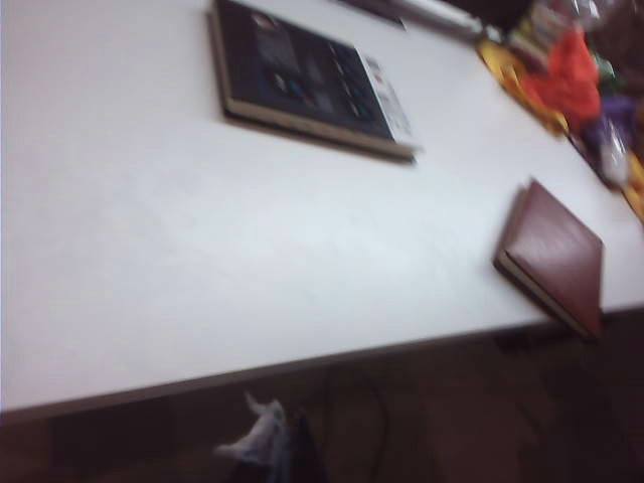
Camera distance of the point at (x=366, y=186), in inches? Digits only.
18.9
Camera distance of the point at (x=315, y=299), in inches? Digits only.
14.1
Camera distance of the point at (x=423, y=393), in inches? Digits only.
52.9
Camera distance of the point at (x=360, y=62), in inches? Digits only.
22.9
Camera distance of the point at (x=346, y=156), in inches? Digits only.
19.4
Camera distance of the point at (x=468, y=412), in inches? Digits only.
54.8
